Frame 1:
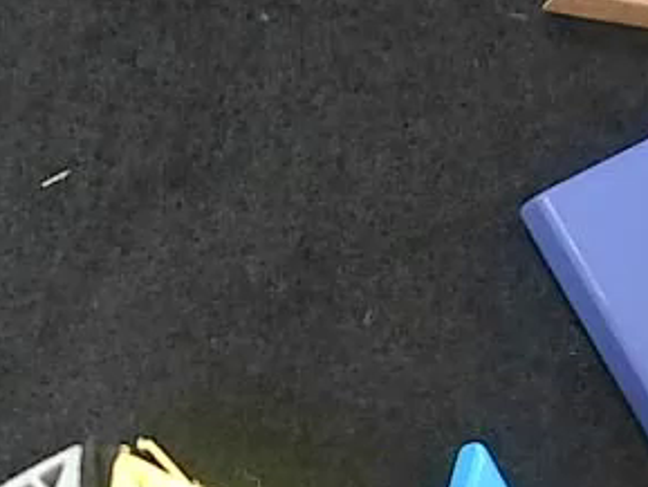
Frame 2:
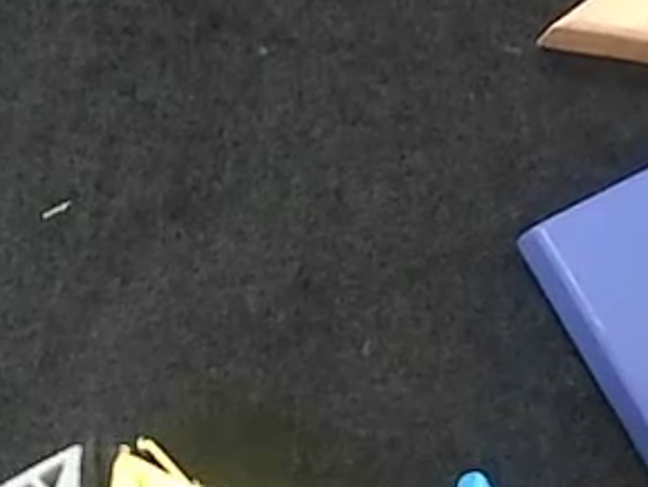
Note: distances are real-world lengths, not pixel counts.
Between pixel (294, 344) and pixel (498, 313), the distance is 32 millimeters.
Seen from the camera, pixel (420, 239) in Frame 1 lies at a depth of 161 millimeters.
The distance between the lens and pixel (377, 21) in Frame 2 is 172 millimeters.
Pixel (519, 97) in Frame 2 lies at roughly 172 millimeters from the camera.
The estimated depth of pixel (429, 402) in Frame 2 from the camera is 156 millimeters.
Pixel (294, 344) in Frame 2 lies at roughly 155 millimeters from the camera.
